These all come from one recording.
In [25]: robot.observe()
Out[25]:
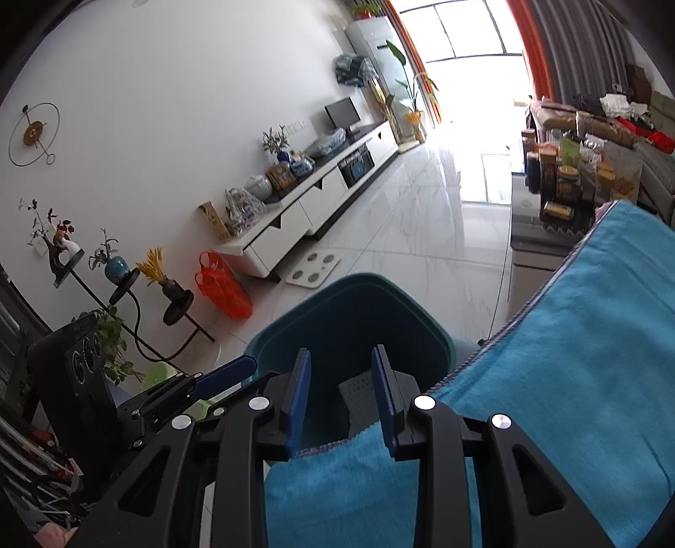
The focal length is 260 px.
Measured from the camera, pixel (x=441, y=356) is 220 mm away.
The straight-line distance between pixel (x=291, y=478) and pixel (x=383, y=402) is 96 mm.
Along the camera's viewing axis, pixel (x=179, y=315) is 1198 mm out.
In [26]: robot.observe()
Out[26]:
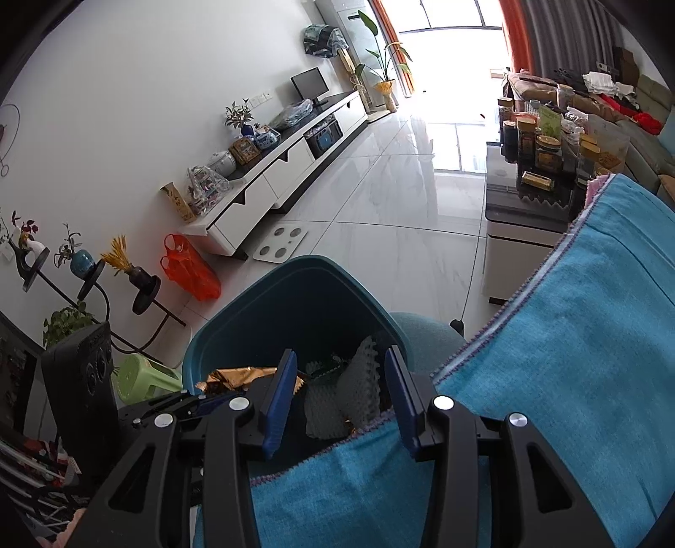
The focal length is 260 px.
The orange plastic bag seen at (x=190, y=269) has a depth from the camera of 1221 mm.
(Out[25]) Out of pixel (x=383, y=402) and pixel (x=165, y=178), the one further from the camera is pixel (x=165, y=178).
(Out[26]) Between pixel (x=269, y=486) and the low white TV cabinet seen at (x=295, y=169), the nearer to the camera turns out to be pixel (x=269, y=486).
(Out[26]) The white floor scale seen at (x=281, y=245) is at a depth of 1420 mm.
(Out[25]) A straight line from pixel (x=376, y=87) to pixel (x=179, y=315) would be 2787 mm long.
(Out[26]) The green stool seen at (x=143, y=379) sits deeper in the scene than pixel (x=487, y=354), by 729 mm.
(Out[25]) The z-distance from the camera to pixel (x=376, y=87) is 2113 mm.
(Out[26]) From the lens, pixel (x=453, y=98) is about 2173 mm away.
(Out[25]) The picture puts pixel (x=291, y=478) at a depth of 126 mm.
